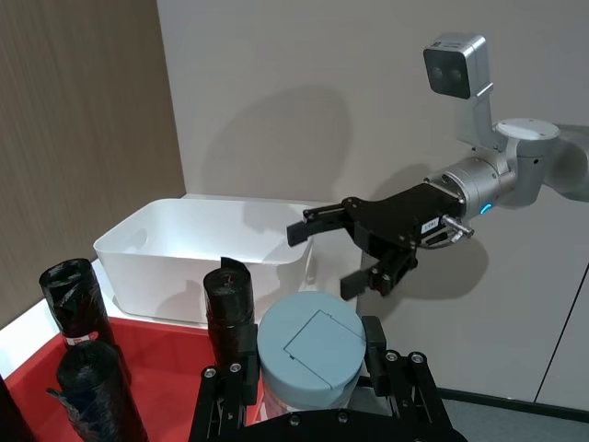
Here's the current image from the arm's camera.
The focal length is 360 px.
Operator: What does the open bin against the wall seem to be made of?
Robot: It seems to be made of plastic.
Operator: Looking at this photo, what's the depth of the spot at pixel (6, 135) in mm? Format: JSON
Robot: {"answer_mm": 512}
Operator: Depth of the spot at pixel (224, 328) from the viewer in mm? Format: JSON
Robot: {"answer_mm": 328}
Operator: Report the depth value at the spot at pixel (230, 221). Measure in mm. Format: JSON
Robot: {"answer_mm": 659}
Operator: Can you tell me whether the white box at (184, 267) or the spot at pixel (472, 111) is closer to the camera? Format: JSON
Robot: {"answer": "spot at pixel (472, 111)"}
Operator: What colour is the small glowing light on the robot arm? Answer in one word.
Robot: Blue
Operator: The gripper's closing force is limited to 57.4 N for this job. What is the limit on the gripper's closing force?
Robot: The gripper's closing force is limited to 57.4 N.
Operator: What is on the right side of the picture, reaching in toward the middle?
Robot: It is a robot arm with a black gripper.
